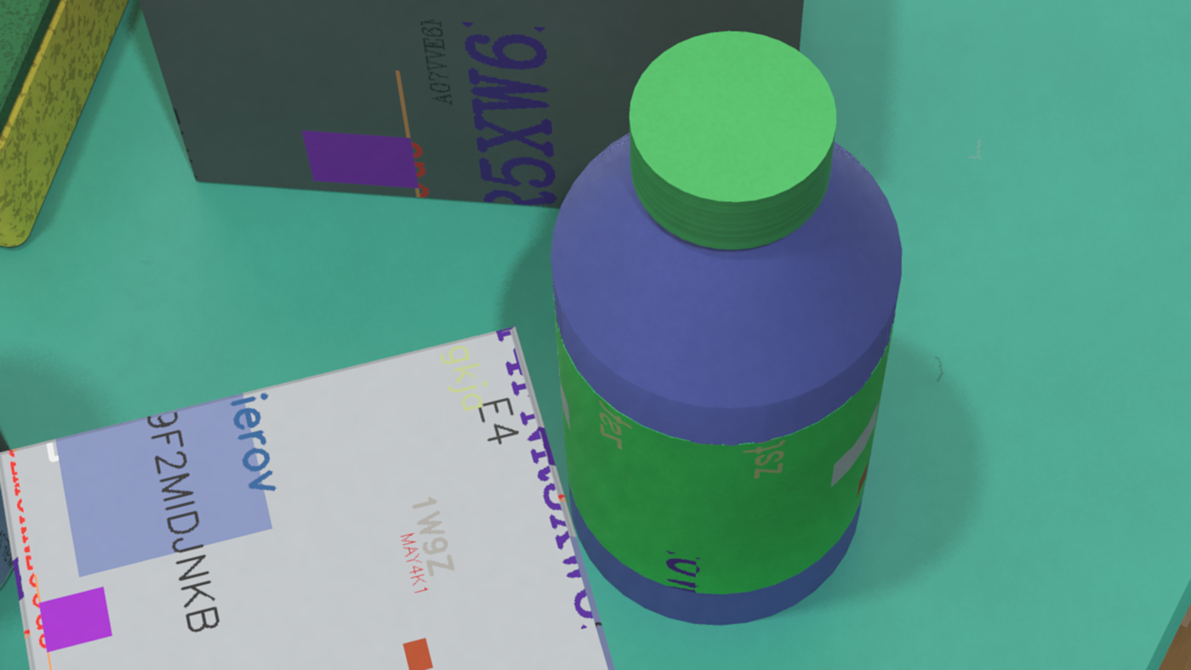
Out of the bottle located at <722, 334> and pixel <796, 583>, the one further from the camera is pixel <796, 583>.
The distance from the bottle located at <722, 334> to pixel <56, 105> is 19 cm.
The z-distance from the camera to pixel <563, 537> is 26 cm.
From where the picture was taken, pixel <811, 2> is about 50 cm away.
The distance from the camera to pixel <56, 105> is 48 cm.
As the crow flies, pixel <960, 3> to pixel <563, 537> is 27 cm.
